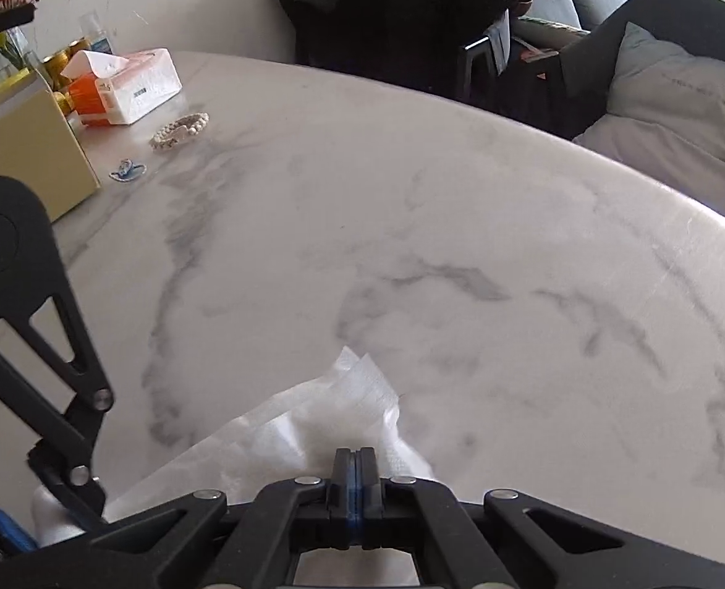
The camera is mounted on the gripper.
I want to know how far the gold box seen at column 28, row 154 is from the camera.
Answer: 12.1 inches.
Okay, the tissue box seen at column 127, row 89 versus the grey cushion seen at column 695, row 110: which one's closer to the camera?
Answer: The tissue box.
How much distance separates the camera from the spot at pixel column 534, row 555?
Answer: 2.4 inches.
how far is the tissue box seen at column 127, row 89 from the gold box seen at column 28, row 154 in real life
Answer: 8.0 inches.
Measure how far the spot at pixel column 251, row 363 and the grey cushion seen at column 695, row 110 are from each other.
Answer: 34.4 inches.
How far is the spot at pixel column 12, row 269 to the spot at pixel column 584, row 510?
Answer: 8.1 inches.
Out of the spot at pixel column 83, row 125 and the spot at pixel column 251, row 363, which is closer in?
Answer: The spot at pixel column 251, row 363.
Q: distance between the spot at pixel column 83, row 125 and the spot at pixel column 438, row 53?
Answer: 28.7 inches.
